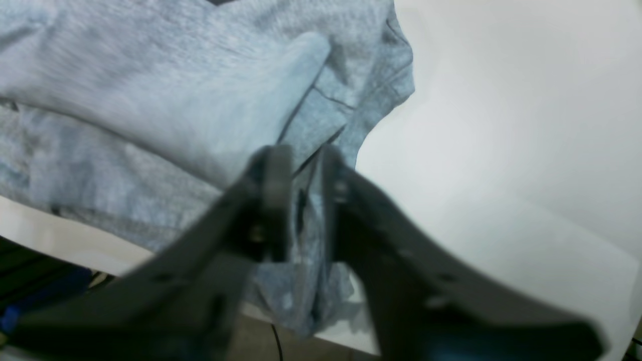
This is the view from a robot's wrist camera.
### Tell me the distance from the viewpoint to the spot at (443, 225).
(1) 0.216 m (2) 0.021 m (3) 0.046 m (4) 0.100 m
1

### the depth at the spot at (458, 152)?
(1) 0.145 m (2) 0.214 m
2

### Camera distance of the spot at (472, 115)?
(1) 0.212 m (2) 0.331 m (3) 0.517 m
1

